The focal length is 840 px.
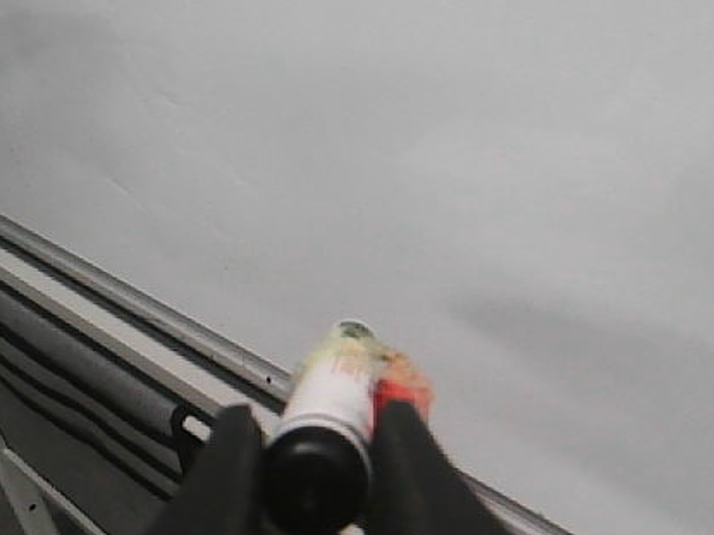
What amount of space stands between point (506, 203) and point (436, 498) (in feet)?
0.638

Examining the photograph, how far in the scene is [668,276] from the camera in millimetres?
248

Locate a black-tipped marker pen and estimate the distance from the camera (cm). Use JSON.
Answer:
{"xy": [327, 429], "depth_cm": 10.7}

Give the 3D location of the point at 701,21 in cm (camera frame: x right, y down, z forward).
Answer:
(8.2, -5.9, 20.5)

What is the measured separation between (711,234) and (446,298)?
105 mm

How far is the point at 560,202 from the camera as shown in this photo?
258 millimetres

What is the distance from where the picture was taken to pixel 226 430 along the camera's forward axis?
0.103 m

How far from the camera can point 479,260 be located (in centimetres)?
29.4

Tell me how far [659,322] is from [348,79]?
0.127 meters

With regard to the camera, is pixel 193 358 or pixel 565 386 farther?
pixel 193 358

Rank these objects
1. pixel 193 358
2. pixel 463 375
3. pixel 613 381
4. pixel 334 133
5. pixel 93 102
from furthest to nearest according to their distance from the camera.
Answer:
pixel 193 358 > pixel 93 102 > pixel 463 375 > pixel 334 133 > pixel 613 381

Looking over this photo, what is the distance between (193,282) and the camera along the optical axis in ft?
1.447

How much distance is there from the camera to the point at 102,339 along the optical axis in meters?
0.567

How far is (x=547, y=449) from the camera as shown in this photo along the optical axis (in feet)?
1.059

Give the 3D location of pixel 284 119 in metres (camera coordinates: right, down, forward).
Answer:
(-0.028, -0.057, 0.321)

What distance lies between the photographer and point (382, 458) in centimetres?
9.7

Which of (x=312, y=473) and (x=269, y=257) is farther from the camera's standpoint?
(x=269, y=257)

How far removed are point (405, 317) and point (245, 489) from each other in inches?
9.88
